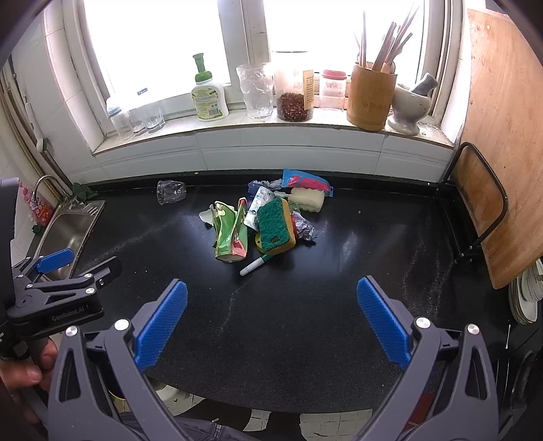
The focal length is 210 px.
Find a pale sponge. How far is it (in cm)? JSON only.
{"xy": [307, 200], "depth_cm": 46.1}
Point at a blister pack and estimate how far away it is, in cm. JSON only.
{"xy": [257, 204], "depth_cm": 45.0}
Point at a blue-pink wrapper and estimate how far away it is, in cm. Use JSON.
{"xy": [305, 181], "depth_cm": 47.1}
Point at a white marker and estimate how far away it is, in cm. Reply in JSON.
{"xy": [256, 265], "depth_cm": 40.5}
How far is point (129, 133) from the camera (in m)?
0.48
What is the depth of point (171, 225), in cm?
49.1
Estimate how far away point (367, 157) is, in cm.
44.8
